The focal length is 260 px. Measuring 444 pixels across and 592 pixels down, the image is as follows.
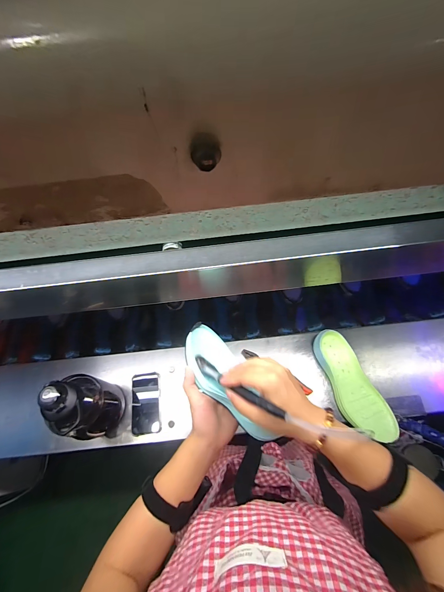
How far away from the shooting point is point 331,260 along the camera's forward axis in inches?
32.27

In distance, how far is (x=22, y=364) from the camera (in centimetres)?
85.0

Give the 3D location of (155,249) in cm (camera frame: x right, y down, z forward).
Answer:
(-10.7, -7.6, 42.8)

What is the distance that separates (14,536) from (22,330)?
137.7 cm

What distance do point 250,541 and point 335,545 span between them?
86 millimetres

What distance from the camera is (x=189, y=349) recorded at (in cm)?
40.1

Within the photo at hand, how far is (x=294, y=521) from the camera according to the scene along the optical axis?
0.288 m

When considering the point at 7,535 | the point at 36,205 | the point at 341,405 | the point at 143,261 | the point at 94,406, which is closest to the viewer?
the point at 36,205

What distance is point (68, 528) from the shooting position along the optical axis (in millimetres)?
1513

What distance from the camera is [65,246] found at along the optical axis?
1.404 ft

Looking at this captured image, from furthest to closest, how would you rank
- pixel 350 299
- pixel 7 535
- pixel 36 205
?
pixel 7 535 > pixel 350 299 > pixel 36 205

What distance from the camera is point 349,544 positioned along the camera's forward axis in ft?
0.893

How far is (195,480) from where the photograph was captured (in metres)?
0.357

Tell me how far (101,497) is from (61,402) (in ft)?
5.094

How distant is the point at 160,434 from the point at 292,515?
454mm

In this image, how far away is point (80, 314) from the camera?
33.81 inches

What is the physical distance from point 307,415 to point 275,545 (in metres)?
0.123

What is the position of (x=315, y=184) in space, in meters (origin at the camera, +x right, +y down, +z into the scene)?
(0.048, -0.057, 0.135)

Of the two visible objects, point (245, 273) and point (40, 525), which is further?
point (40, 525)

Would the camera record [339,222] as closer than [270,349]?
Yes

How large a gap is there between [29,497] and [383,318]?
6.730 feet

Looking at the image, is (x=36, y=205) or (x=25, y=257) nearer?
(x=36, y=205)

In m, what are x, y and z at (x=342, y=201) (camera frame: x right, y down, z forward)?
(0.199, -0.155, 0.437)
